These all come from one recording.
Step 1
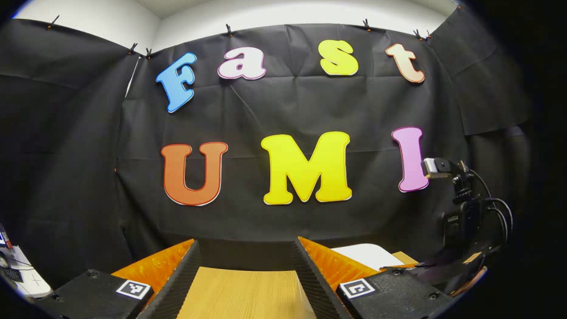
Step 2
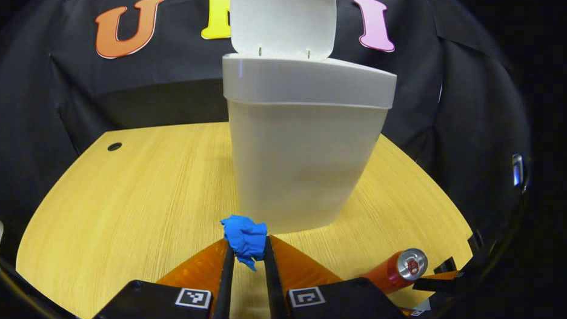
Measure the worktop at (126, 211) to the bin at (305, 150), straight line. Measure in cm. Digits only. 36.0
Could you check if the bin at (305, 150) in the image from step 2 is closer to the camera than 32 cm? Yep
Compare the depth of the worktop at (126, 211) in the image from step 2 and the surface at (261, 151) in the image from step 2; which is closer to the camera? surface at (261, 151) in the image from step 2
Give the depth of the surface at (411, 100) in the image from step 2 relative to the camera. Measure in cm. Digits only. 59.2
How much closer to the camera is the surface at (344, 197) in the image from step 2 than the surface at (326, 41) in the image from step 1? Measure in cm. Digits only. 50.5
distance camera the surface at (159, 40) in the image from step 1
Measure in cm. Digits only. 88.4
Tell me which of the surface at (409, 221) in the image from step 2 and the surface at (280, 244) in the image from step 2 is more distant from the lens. surface at (409, 221) in the image from step 2
